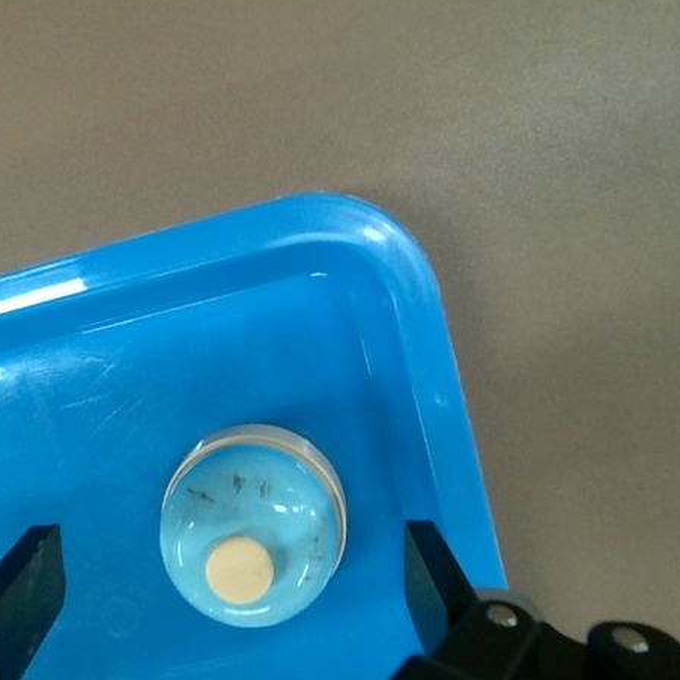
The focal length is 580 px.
**For the blue tray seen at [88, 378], what's the left/right correction for the gripper?**
left: 56 millimetres

**For the light-blue dome bell, what's the left/right correction for the gripper?**
right: 6 millimetres

**Tell me the along-axis distance from the gripper's tips to the light-blue dome bell.**
9 millimetres

**How much farther forward along the gripper's pointing direction is the blue tray than the fingertips?**
54 millimetres

